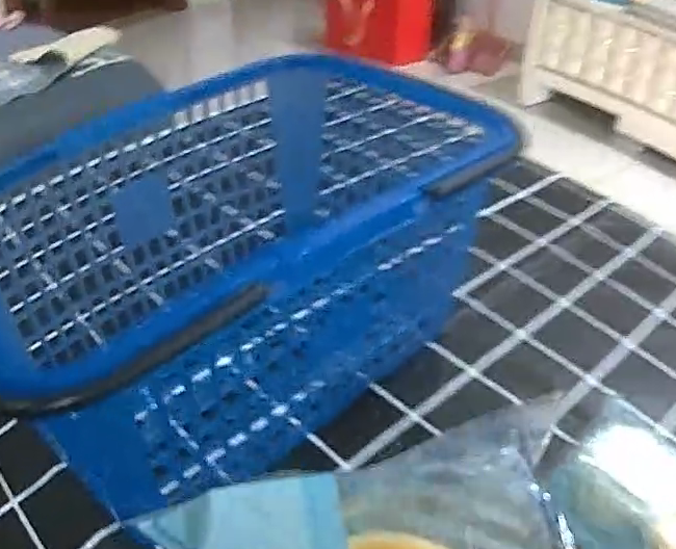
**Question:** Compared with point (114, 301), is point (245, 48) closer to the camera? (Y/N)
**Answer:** N

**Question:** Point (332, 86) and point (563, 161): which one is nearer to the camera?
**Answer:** Measured from the camera, the closer of point (332, 86) and point (563, 161) is point (332, 86).

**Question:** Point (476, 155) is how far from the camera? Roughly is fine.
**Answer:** In camera coordinates, point (476, 155) has a depth of 26cm.

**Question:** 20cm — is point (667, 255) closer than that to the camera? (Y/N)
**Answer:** N

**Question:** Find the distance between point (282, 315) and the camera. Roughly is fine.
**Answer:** Point (282, 315) sits 22cm from the camera.

